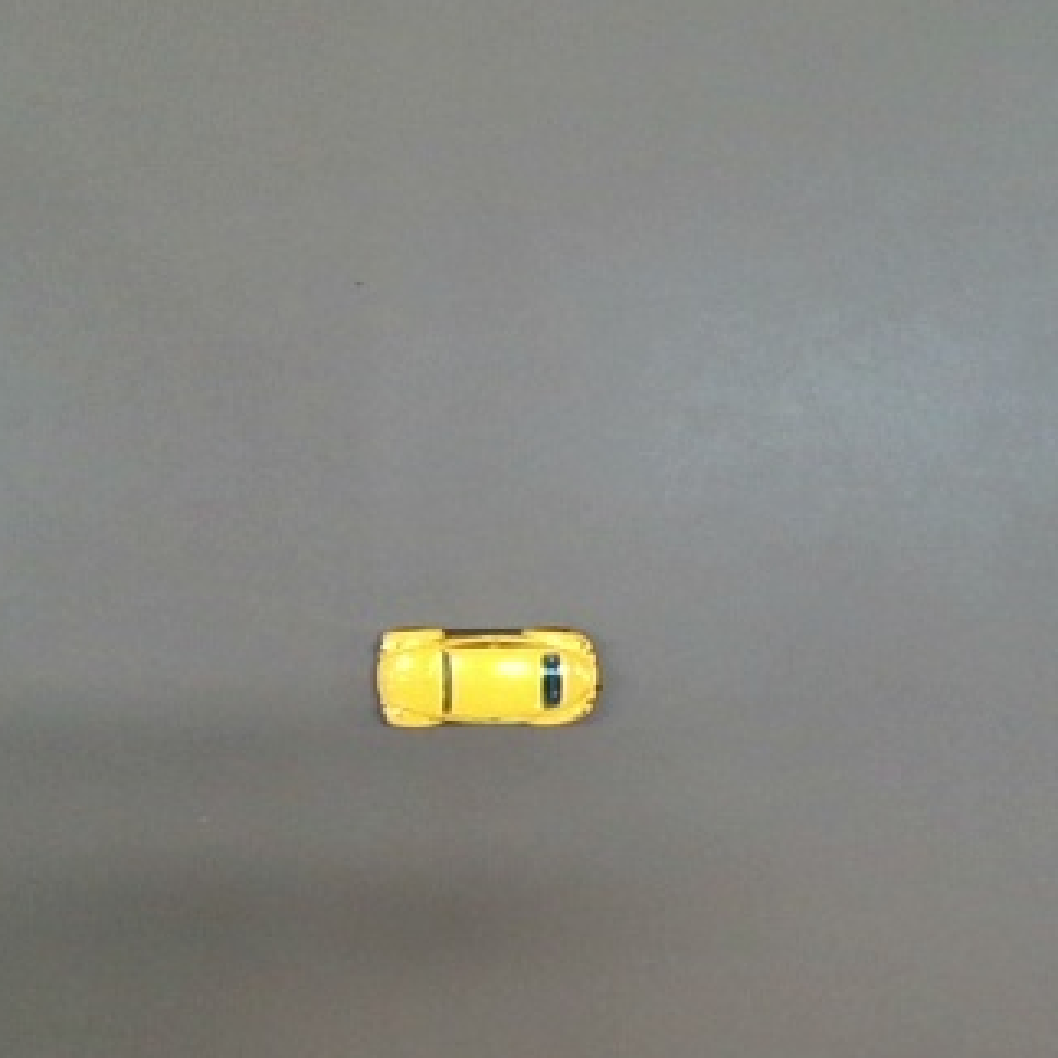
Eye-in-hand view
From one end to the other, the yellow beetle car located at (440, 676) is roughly 103 millimeters.
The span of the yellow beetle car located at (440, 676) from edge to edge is 44 millimeters.
